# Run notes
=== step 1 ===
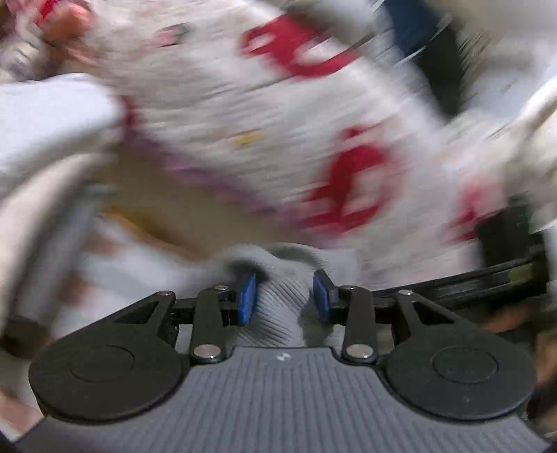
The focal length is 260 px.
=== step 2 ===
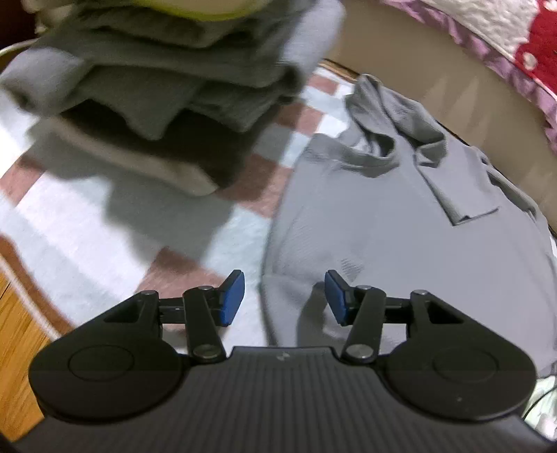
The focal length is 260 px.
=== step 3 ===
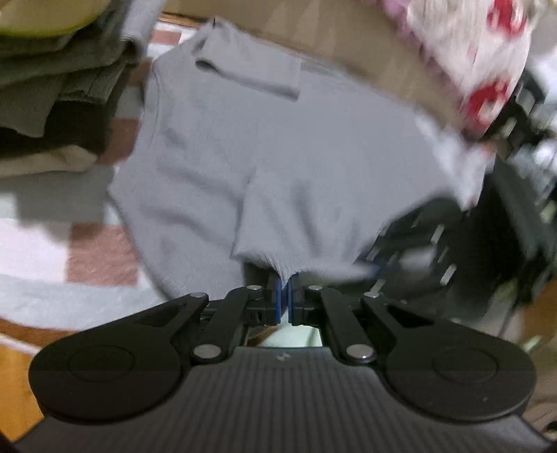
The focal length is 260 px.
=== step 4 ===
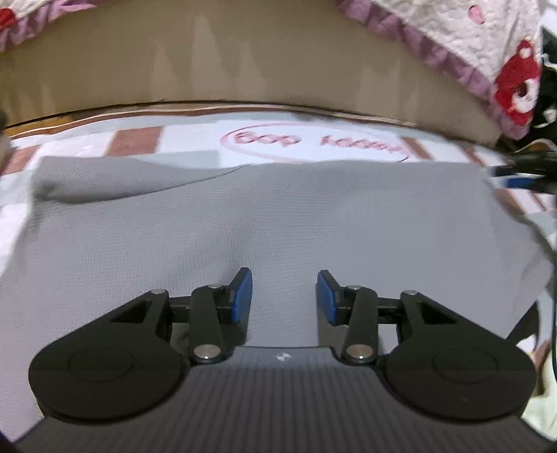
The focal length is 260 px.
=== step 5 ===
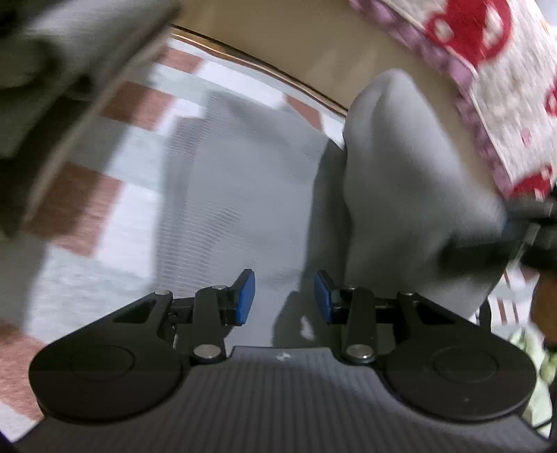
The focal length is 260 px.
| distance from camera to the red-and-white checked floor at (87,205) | 138 mm |
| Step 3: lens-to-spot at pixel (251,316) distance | 97 mm |
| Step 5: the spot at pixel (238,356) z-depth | 61 mm |
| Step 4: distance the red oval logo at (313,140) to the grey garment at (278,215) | 136 mm |
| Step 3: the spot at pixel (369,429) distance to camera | 37 mm |
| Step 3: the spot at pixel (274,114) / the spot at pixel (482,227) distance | 270 mm |
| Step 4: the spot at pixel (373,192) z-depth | 211 mm |
